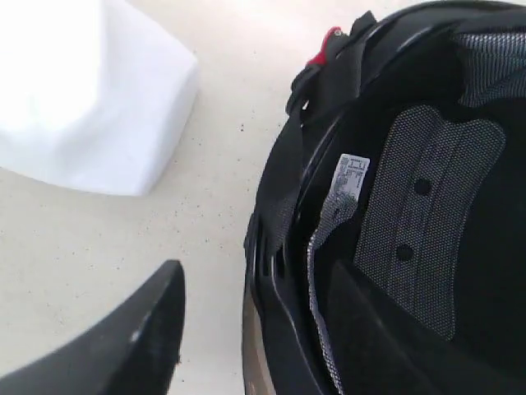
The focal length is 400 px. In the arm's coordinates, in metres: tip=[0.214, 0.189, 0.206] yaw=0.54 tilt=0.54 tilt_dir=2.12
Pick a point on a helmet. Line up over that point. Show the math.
Helmet: at (427, 190)
Going straight down, the gripper lands at: (257, 273)
Error right in the image: about 0.127 m
Error up in the image: about 0.060 m
Image right, in the arm's axes = (cos(yaw), sin(yaw)) = (cos(0.54), sin(0.54)) = (0.858, 0.514)
Image up, in the arm's axes = (-sin(yaw), cos(yaw)) = (-0.514, 0.858)
Move = error right * image right + error up * image up = 0.127 * (0.858, 0.514) + 0.060 * (-0.514, 0.858) = (0.078, 0.117) m
Goal = tip + move = (0.214, 0.189) + (0.078, 0.117) = (0.292, 0.306) m
Length of the move = sqrt(0.078^2 + 0.117^2) = 0.141 m
Lined up before the move (within 0.02 m)? 0.141 >= 0.02, so no
